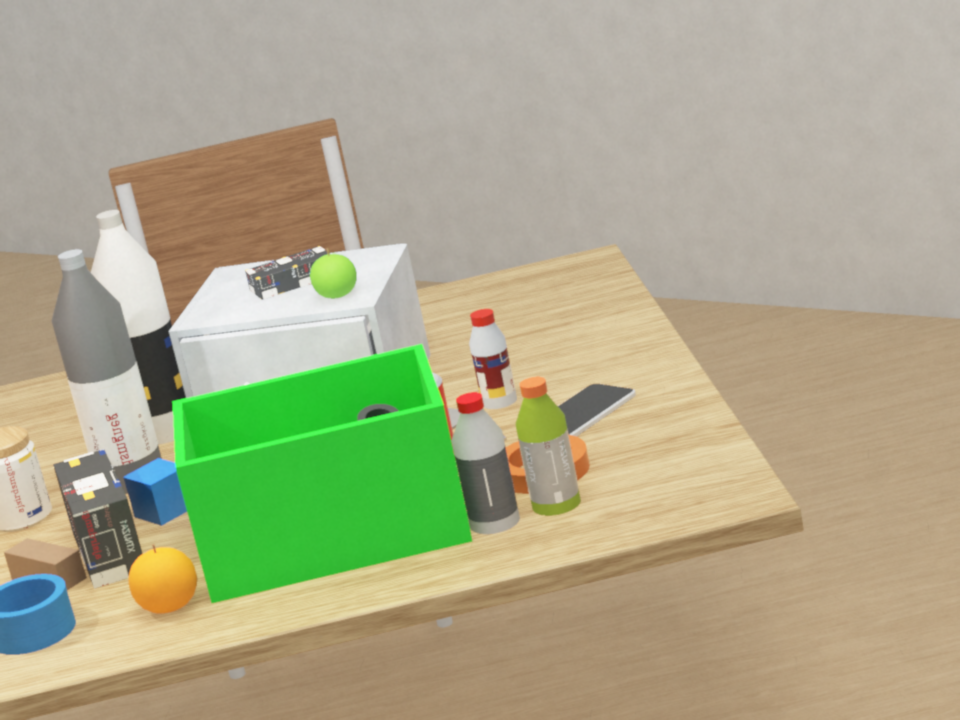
What's the depth to the phone at (593, 405)? I need it in metres.
~2.77 meters
closer one? the spot at (226, 473) / the bottle at (141, 317)
the spot at (226, 473)
What depth would a depth sensor at the camera report for the spot at (251, 377)? I need it in metres.
~2.85 meters
Need depth of the block at (45, 561) from the camera. I need it in metres.
~2.58 meters
is the spot at (918, 602) nearer to camera compared to the spot at (39, 451)
True or false?
false
Depth to the spot at (695, 409), please. I need it in metres.
~2.72 meters
